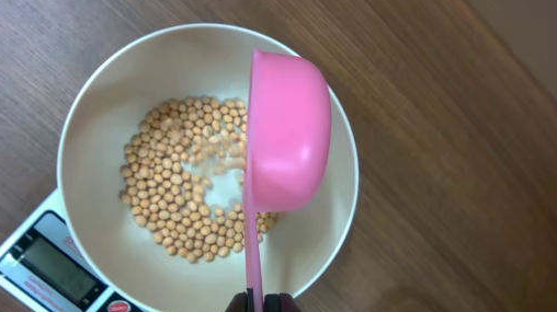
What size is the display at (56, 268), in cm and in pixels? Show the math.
Physical size ≈ 5.0 cm
Endpoints: (30, 247), (86, 292)
Size in pixels = √((86 − 30)² + (292 − 247)²) = 72 px
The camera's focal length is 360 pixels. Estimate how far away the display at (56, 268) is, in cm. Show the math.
Distance from the camera = focal length × physical size / size in pixels = 360 × 5.0 / 72 = 25.0 cm
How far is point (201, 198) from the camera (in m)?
0.255
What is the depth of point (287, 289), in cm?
21.1
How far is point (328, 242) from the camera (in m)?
0.221
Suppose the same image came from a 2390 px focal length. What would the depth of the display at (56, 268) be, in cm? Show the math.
Distance from the camera = focal length × physical size / size in pixels = 2390 × 5.0 / 72 = 166.0 cm
